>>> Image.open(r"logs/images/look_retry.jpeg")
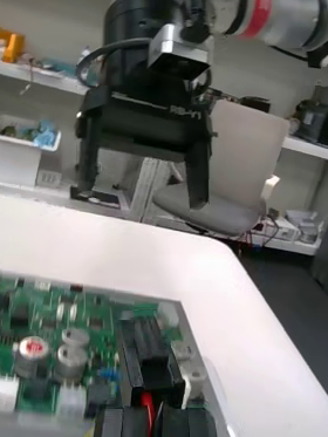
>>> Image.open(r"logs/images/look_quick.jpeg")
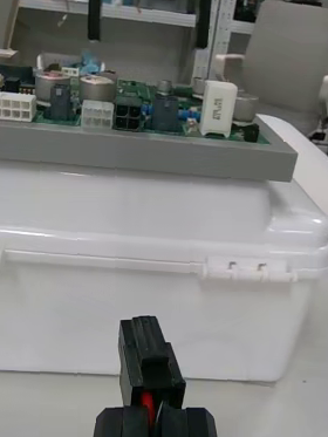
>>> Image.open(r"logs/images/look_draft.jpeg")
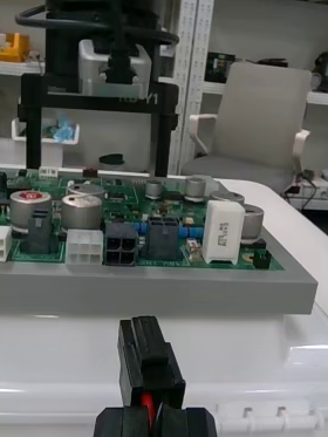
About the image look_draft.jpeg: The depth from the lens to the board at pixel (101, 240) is 18 cm.
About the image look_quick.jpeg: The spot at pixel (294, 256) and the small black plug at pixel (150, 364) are 15 cm apart.
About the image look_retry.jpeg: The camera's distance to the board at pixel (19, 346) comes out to 28 cm.
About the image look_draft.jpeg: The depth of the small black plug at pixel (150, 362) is 11 cm.
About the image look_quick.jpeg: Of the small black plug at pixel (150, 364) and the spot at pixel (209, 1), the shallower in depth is the small black plug at pixel (150, 364).
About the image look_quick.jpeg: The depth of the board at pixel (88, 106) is 21 cm.
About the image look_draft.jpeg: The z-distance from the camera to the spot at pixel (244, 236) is 21 cm.
